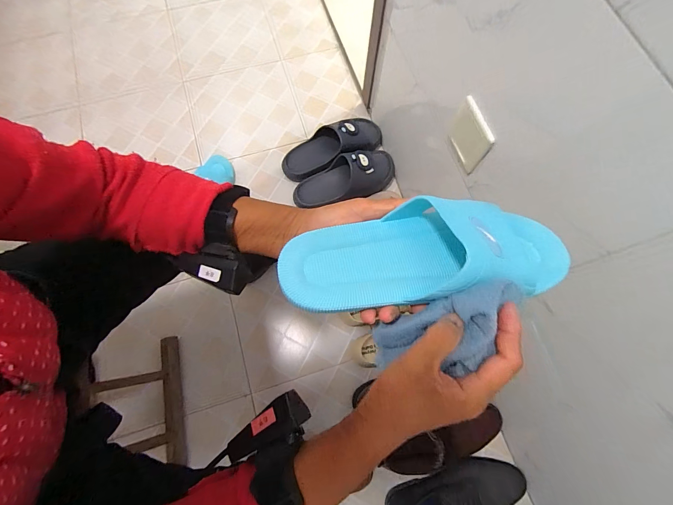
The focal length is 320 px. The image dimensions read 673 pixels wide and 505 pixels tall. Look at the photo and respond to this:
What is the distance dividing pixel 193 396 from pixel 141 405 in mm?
119

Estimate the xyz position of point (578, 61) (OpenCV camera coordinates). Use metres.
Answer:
(0.484, -0.382, 0.649)

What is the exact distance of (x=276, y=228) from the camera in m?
0.317

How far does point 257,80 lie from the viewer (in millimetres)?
1027

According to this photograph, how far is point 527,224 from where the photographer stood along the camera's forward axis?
30.7 centimetres

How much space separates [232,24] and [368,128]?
64.3cm

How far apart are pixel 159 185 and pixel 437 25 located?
643 millimetres

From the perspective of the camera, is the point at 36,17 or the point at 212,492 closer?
the point at 212,492

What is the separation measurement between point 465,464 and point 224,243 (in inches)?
26.43

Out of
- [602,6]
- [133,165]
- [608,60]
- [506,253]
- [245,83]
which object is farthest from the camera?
[245,83]

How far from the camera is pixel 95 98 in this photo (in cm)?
102.7

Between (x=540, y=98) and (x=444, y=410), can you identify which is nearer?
(x=444, y=410)

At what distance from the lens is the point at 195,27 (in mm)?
1094

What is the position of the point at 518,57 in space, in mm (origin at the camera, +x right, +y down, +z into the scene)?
(378, -405, 674)

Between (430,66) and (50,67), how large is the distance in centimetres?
125.6

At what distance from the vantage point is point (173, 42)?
3.590 ft

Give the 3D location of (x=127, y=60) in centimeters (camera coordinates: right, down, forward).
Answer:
(-70.2, -64.6, 108.8)

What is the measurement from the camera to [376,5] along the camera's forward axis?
71.3 cm

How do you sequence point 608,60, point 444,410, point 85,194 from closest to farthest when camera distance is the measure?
point 444,410 < point 85,194 < point 608,60

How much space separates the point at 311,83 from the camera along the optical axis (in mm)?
1009

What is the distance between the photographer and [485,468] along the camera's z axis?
67.7cm

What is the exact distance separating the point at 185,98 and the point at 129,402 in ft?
2.859

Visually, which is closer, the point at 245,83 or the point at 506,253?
the point at 506,253
